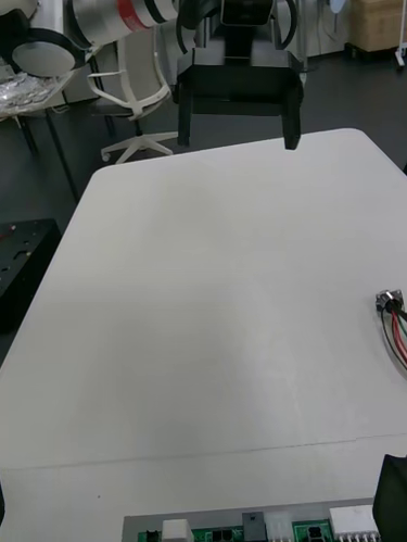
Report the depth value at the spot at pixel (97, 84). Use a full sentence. From the lens, the spot at pixel (97, 84) is about 2.936 m away.
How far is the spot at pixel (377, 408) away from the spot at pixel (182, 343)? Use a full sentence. The spot at pixel (182, 343) lies at a distance from the spot at pixel (377, 408) of about 0.249 m.
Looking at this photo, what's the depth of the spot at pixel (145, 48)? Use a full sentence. By my estimate, the spot at pixel (145, 48) is 2.976 m from the camera.
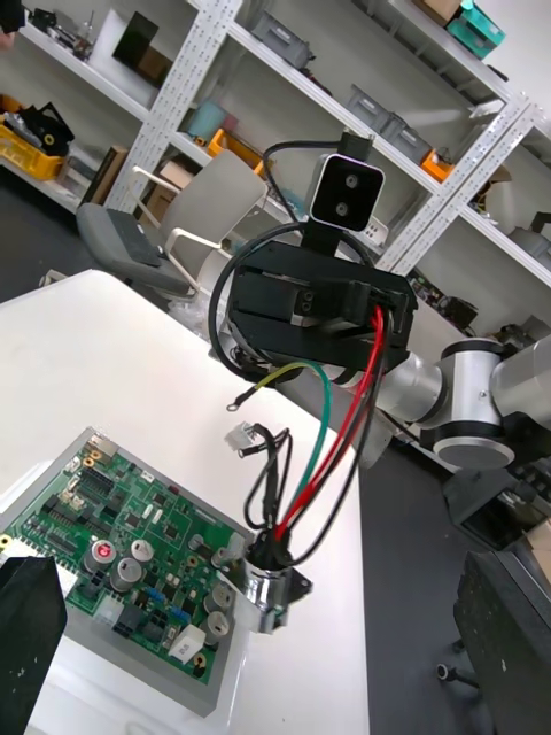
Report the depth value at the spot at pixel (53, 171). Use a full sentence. From the lens, the spot at pixel (53, 171) is about 2.533 m away.
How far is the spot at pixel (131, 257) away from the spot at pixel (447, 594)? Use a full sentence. The spot at pixel (447, 594) lies at a distance from the spot at pixel (131, 257) of about 1.974 m.
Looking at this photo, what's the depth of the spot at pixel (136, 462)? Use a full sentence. By my estimate, the spot at pixel (136, 462) is 0.421 m from the camera.
